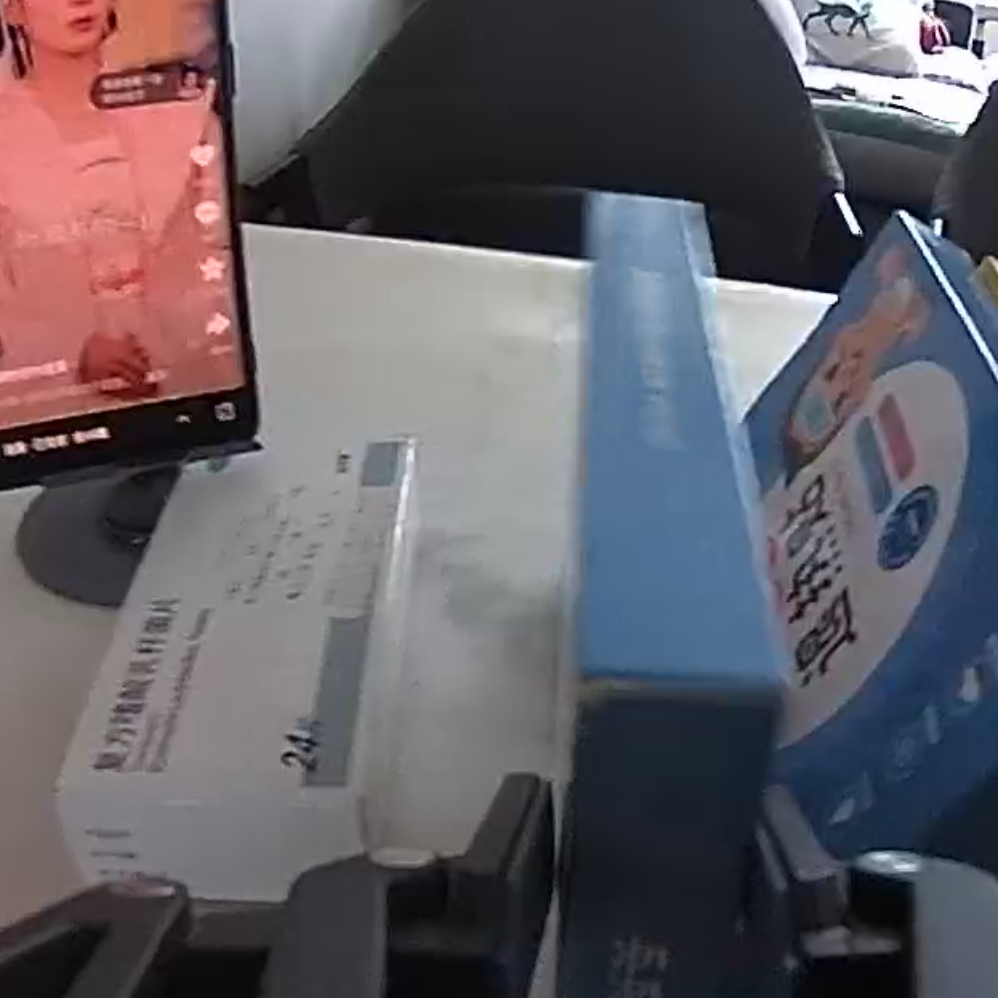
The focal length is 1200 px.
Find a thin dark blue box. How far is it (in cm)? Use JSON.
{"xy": [660, 566], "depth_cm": 12.5}
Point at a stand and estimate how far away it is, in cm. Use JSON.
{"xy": [93, 543], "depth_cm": 31.8}
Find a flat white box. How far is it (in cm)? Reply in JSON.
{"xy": [257, 678], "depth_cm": 23.5}
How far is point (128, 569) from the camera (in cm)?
31.0
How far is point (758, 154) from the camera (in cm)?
106.6
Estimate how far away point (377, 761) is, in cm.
23.5
